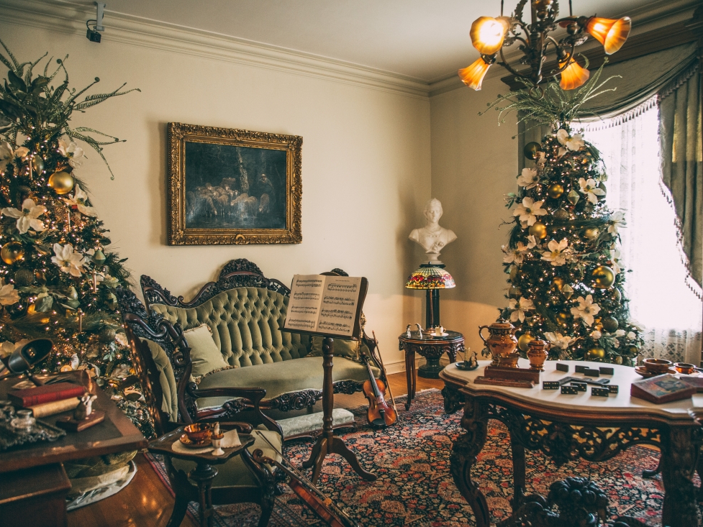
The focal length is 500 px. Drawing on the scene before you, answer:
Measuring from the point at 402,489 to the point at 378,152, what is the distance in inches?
152

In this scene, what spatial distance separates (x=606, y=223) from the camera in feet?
12.6

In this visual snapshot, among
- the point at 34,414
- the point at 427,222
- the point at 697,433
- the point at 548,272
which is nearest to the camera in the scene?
the point at 34,414

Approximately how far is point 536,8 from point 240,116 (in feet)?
10.4

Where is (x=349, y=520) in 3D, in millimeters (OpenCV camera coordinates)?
(-9, 1029, 1999)

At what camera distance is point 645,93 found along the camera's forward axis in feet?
14.0

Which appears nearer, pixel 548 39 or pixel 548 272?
pixel 548 39

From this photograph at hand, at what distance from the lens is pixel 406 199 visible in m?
6.09

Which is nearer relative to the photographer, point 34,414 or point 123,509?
point 34,414

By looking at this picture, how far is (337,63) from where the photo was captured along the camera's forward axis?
537 centimetres

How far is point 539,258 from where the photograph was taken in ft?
13.2

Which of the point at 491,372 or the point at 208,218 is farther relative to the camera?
the point at 208,218

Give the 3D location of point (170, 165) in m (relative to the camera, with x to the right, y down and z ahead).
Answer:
(-1.61, -0.87, 4.39)

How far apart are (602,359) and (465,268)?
7.38 feet

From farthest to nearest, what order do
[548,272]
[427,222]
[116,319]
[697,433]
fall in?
1. [427,222]
2. [548,272]
3. [116,319]
4. [697,433]

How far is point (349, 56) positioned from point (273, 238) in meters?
2.07

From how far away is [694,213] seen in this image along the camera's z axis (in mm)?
3944

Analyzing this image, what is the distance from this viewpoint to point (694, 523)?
2.04 meters

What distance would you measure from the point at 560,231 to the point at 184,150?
3.28 metres

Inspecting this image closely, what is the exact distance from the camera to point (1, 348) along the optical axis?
2.86 metres

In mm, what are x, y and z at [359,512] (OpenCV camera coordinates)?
(42, 1366, 2739)

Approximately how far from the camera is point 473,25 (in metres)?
2.38

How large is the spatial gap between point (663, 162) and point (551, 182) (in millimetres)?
985
